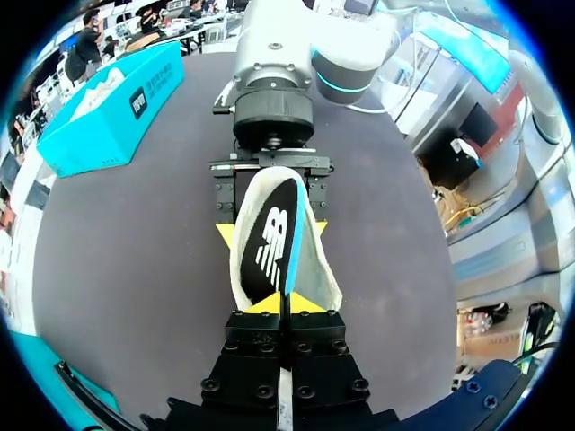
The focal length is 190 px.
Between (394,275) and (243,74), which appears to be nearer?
(243,74)

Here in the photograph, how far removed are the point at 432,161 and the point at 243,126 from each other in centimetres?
222.3

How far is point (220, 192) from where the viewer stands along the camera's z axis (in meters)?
0.195

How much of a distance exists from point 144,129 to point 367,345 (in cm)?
54.7

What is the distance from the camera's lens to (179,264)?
8.28 inches

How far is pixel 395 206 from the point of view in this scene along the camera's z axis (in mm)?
310

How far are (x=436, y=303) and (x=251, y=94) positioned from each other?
41.0 cm

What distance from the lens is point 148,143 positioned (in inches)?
10.96

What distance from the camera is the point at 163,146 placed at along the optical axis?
0.279m

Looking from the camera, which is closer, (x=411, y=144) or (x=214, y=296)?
(x=214, y=296)

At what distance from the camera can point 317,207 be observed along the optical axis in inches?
8.13

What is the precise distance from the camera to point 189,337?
0.575ft

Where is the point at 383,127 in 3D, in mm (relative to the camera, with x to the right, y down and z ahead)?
(262, -250, 421)

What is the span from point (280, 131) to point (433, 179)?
7.204 ft

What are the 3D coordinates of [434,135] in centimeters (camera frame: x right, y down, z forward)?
(136.2, -77.8, 121.9)

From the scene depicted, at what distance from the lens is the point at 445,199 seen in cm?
147.1

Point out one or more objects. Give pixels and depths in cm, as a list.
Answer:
- shoe (319, 275): 14.2 cm
- black insole (267, 248): 13.2 cm

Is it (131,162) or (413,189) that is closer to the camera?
(131,162)
